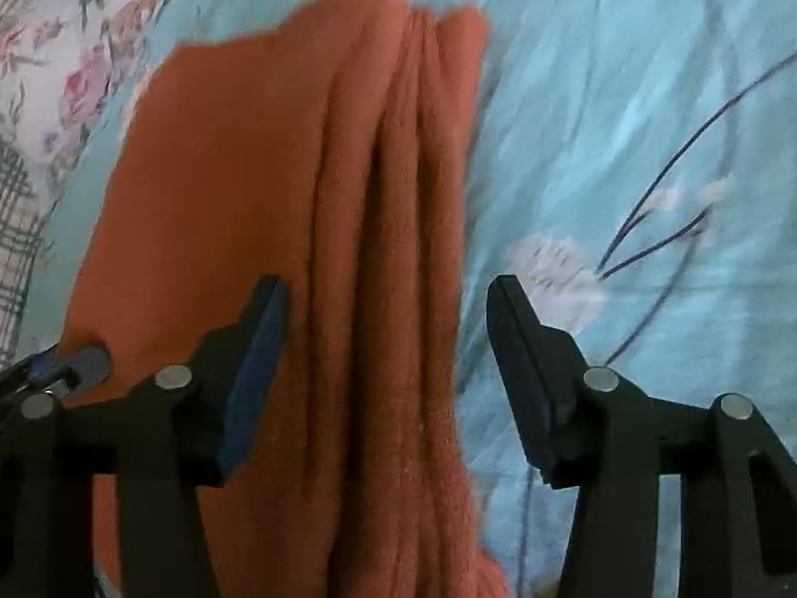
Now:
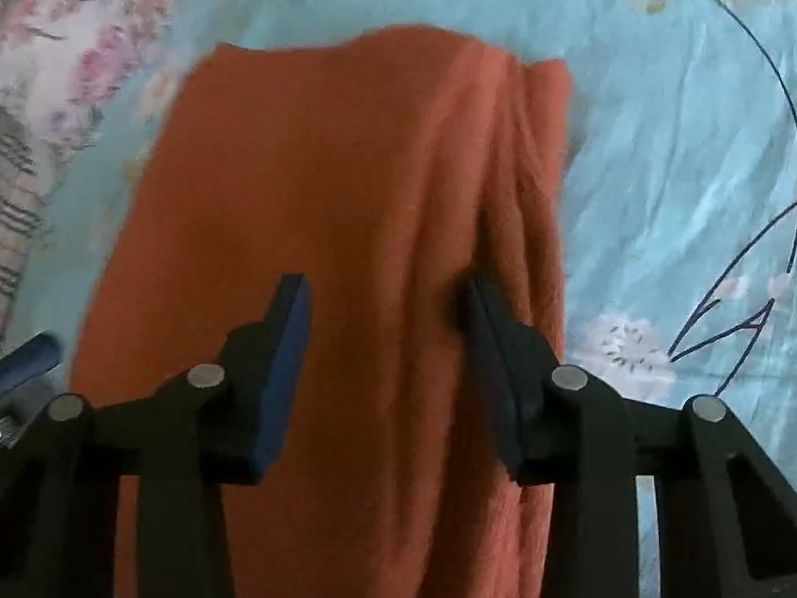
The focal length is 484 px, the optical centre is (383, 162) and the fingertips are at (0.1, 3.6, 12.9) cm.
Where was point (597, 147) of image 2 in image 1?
[514, 83]
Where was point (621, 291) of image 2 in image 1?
[543, 214]
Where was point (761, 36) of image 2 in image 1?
out of view
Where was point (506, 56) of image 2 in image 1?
[415, 11]
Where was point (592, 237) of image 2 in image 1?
[512, 165]
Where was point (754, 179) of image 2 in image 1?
[678, 90]
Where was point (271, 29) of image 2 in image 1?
[227, 26]
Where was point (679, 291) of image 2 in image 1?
[605, 207]
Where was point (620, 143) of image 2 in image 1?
[537, 75]
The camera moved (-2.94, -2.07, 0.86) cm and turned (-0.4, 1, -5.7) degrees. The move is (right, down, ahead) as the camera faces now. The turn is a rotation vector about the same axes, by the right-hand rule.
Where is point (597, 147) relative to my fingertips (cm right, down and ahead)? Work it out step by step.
Match in image 1: (514, 83)
Lens distortion: too large to triangulate
Depth: about 16.4 cm
Right of the camera: about 7.8 cm
Down from the camera: about -0.5 cm
Offset = (right, down, depth) - fingertips = (7.8, -0.5, 16.4) - (0.1, 3.6, 12.9) = (7.7, -4.1, 3.5) cm
Between the fingers? no
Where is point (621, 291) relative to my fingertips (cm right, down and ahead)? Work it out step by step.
Match in image 1: (543, 214)
Lens distortion: too large to triangulate
Depth: about 13.6 cm
Right of the camera: about 7.5 cm
Down from the camera: about 4.1 cm
Offset = (right, down, depth) - fingertips = (7.5, 4.1, 13.6) - (0.1, 3.6, 12.9) = (7.4, 0.5, 0.7) cm
Between the fingers? no
